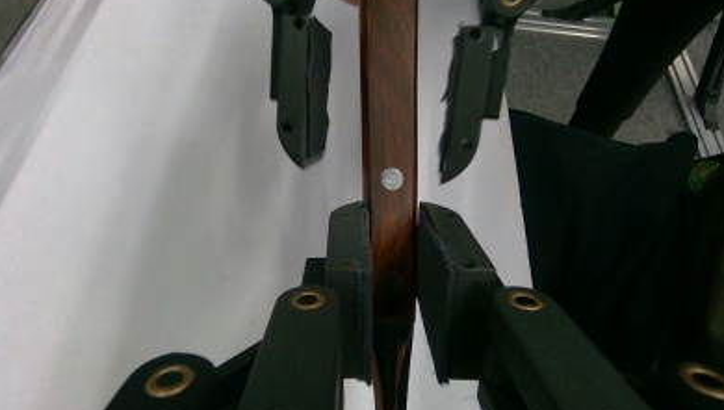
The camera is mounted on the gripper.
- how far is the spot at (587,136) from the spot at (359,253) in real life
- around 29.3 centimeters
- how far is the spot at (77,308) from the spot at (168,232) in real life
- around 4.4 centimeters
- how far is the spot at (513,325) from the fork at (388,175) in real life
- around 4.2 centimeters
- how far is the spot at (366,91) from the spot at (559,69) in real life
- around 102.3 centimeters
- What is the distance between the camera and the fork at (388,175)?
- around 9.1 centimeters
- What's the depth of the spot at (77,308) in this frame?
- around 15.5 centimeters
